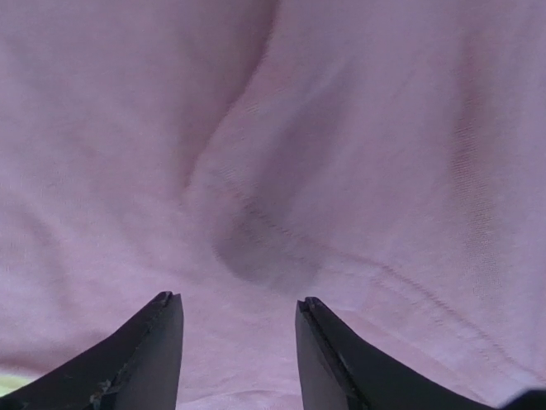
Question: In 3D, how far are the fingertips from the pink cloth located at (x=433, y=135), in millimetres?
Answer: Close to 74 mm.

